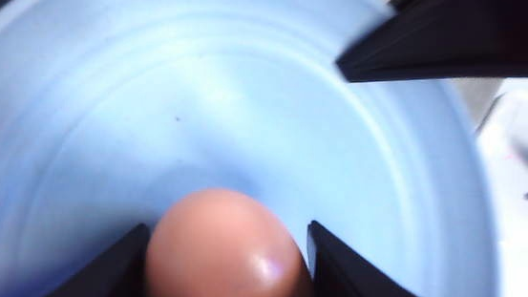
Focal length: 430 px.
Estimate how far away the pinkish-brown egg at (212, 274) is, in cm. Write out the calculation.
Physical size ~ 4.0 cm
Opposite edges: (145, 274), (308, 274)
Apparent size = 308 - 145 = 163 px
Depth = focal length * physical size / apparent size = 430 * 4.0 / 163 = 10.6 cm
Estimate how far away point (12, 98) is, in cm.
12.0
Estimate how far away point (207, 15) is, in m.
0.147
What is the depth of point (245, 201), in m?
0.112
